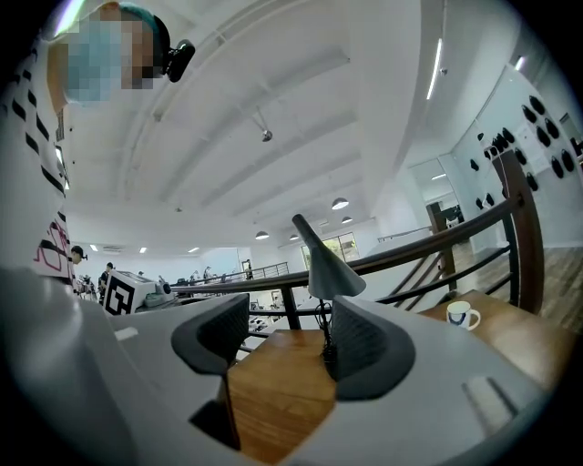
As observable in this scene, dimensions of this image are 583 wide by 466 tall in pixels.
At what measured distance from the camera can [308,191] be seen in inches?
230.22

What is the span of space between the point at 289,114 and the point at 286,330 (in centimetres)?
375.7

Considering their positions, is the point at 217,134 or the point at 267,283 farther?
the point at 217,134

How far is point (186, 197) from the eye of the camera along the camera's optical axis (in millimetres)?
4266

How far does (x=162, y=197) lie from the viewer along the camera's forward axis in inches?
150.19

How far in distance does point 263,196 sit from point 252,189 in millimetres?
659

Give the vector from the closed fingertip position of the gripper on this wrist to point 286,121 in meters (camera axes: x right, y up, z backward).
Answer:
(-0.045, 2.632, -2.675)

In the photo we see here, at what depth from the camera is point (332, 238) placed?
26.949 ft

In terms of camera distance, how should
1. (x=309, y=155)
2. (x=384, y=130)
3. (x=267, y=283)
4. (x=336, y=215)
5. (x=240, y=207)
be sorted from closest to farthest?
(x=267, y=283), (x=384, y=130), (x=309, y=155), (x=240, y=207), (x=336, y=215)

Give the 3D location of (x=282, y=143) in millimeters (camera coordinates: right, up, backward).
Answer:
(-161, 2385, -3429)

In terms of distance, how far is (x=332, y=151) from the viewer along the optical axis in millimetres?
4047

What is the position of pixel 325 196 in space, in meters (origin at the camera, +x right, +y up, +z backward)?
(1.768, 1.622, -6.377)

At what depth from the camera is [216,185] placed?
434.3 cm

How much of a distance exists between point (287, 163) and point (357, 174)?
10.403ft

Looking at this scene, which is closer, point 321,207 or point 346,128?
point 346,128

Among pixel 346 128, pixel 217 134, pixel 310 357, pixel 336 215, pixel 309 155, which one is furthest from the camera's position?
pixel 336 215

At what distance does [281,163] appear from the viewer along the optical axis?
414.6cm

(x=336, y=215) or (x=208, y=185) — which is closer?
(x=208, y=185)

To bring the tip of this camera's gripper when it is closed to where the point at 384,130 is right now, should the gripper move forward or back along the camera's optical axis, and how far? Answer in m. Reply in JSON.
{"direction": "forward", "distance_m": 1.863}

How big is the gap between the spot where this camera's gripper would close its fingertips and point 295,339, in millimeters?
781

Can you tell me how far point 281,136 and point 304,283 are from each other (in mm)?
3651

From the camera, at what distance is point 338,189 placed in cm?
611.2

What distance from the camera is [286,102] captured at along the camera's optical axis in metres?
2.288

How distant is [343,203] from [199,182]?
486.7 centimetres

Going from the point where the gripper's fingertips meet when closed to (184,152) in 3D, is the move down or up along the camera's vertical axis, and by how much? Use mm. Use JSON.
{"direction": "up", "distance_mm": 2005}

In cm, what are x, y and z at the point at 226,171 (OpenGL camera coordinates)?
(-193.4, 181.6, -388.8)

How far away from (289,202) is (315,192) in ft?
4.308
